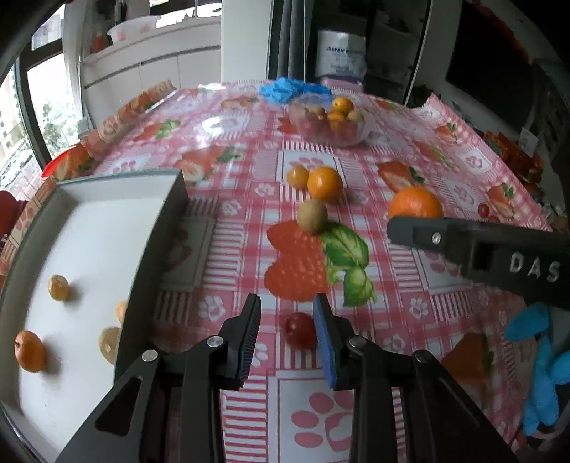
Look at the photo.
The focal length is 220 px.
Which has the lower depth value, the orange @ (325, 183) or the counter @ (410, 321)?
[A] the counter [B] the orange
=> A
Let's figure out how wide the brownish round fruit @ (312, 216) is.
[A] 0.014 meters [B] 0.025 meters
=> B
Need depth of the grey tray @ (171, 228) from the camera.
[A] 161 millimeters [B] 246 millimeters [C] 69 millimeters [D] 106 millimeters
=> A
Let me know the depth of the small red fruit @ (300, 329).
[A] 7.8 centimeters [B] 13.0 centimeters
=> B
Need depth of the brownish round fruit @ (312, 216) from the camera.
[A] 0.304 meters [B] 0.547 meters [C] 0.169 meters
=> C
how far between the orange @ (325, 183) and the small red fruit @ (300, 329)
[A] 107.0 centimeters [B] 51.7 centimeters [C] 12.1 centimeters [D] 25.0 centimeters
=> C
